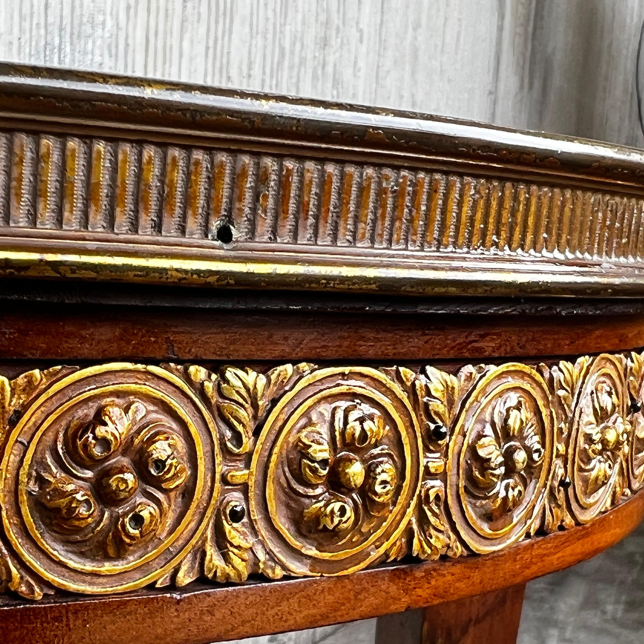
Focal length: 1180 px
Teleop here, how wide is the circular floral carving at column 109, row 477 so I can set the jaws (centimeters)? It measures about 5.3cm.
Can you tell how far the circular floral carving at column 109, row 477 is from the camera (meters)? Depth: 0.259m.
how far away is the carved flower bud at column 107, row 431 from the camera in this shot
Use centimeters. I'd estimate 25.8cm.
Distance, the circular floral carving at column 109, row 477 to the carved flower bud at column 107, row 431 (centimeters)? 1.0cm or so.
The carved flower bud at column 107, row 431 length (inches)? 0.7in.
